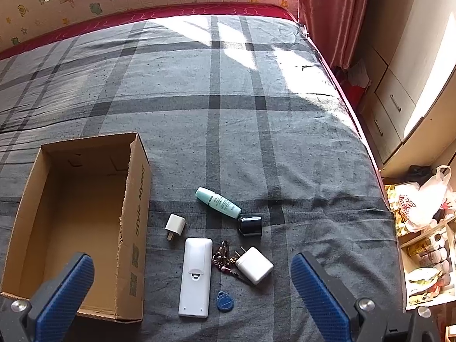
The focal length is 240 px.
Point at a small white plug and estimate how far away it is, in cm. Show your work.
Location: (176, 223)
Edges: (169, 240), (178, 216)
Size in the image = √((178 - 169)² + (240 - 216)²) = 26 px
True size ≈ 4.4 cm
Depth = focal length × true size / size in the image = 240 × 4.4 / 26 = 40.6 cm
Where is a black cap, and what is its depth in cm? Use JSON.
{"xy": [249, 224], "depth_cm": 38.5}
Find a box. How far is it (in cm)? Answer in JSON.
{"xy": [85, 200], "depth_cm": 46.2}
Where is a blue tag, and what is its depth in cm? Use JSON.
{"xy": [223, 300], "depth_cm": 34.8}
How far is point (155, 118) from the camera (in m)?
0.564
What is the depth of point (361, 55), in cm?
101.3
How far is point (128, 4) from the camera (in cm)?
103.8
